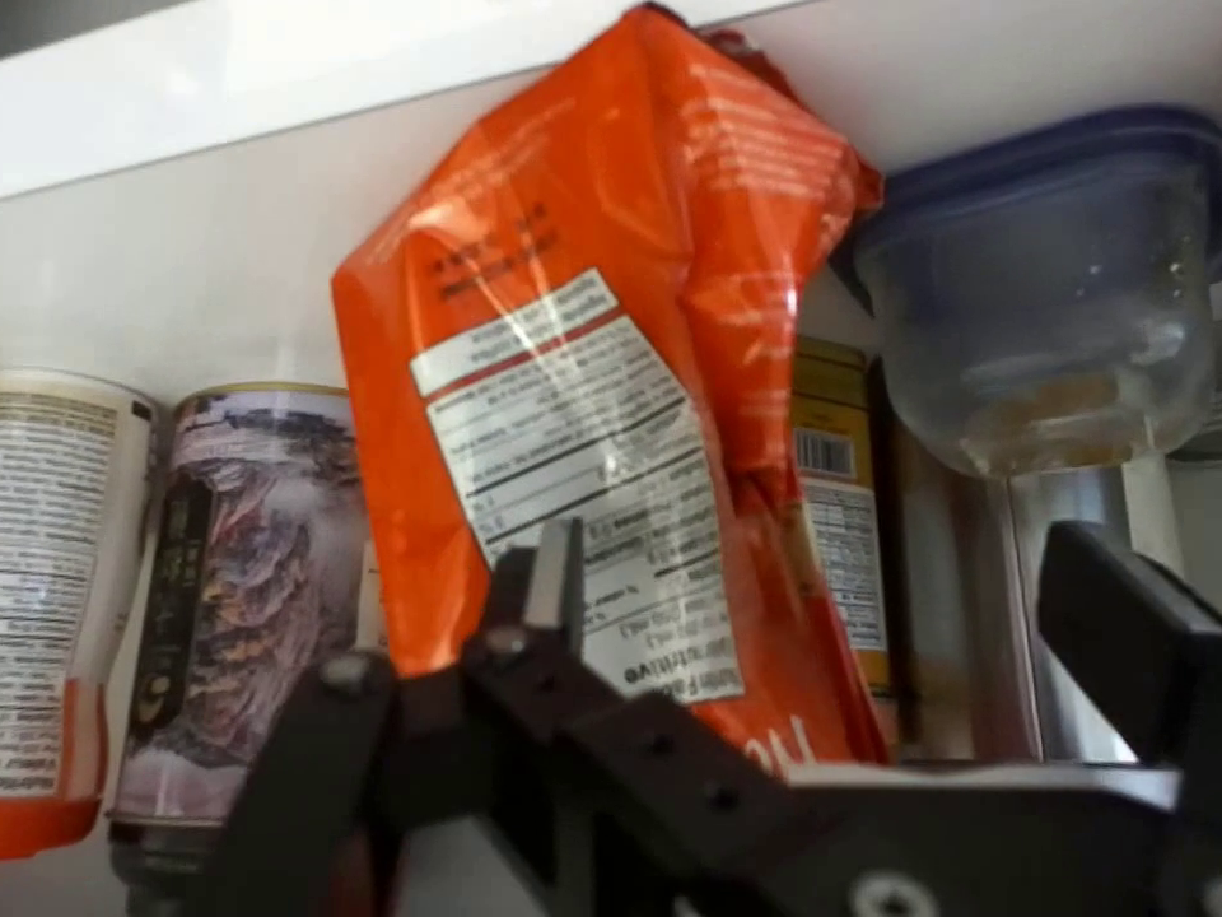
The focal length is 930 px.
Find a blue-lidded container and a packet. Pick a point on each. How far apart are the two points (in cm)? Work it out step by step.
Blue-lidded container: at (1054, 293), depth ≈ 18.0 cm
Packet: at (634, 420), depth ≈ 15.8 cm
Difference across the image ≈ 8.5 cm
Depth difference = 18.0 - 15.8 = 2.2 cm
Distance = √(difference across the image² + depth difference²) = √(8.5² + 2.2²) = 8.8 cm
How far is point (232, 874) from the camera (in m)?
0.082
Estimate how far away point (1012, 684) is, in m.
0.228
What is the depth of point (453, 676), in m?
0.119
